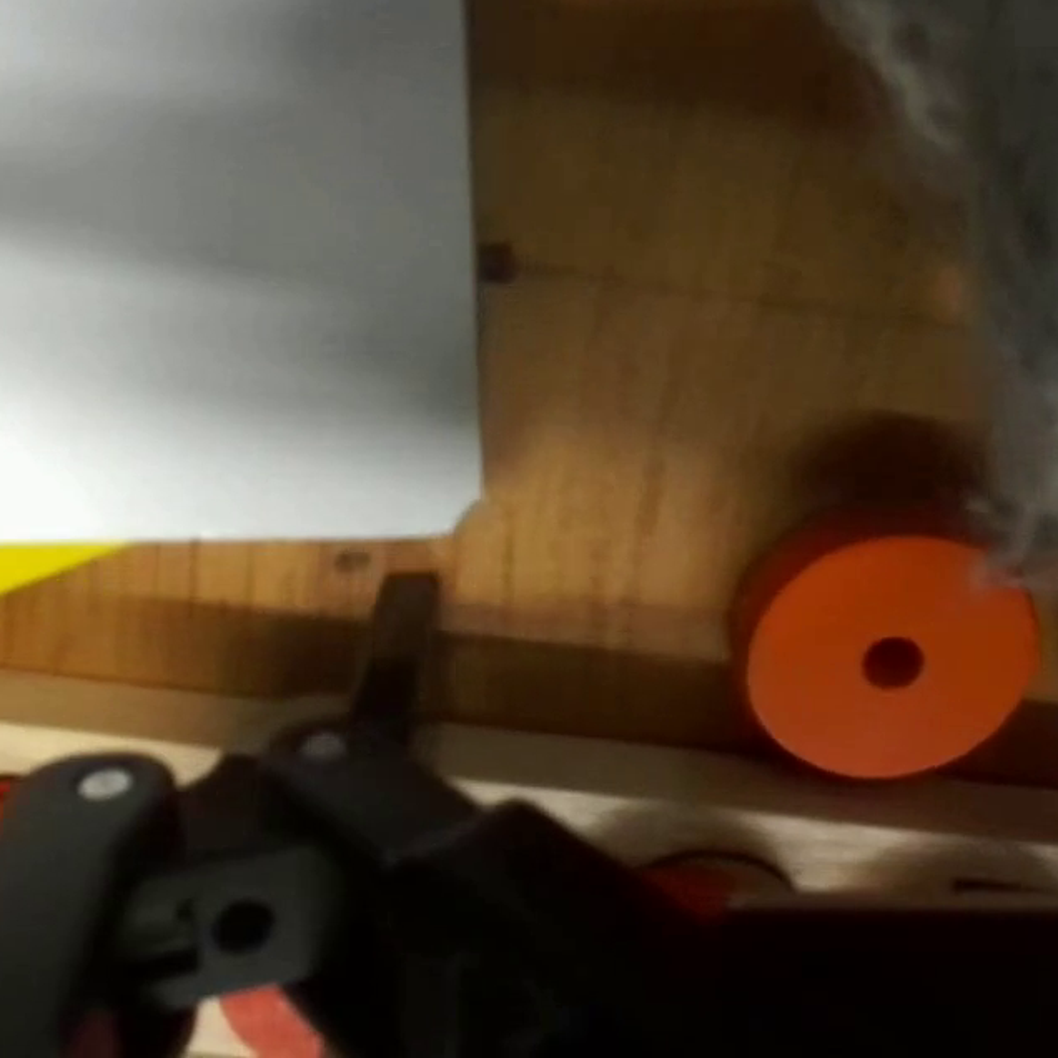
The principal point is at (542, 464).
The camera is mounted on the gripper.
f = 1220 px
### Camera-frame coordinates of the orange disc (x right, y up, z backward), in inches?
[1.4, -1.1, -5.8]

